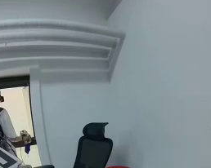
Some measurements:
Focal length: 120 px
pixel (115, 112) z distance from camera: 1.68 meters
sensor-to-pixel (163, 98) distance: 0.95 meters
pixel (119, 55) to pixel (163, 98) straight line: 0.87 meters
lens-to-pixel (134, 2) distance: 1.34 meters
depth at pixel (64, 37): 1.46 meters
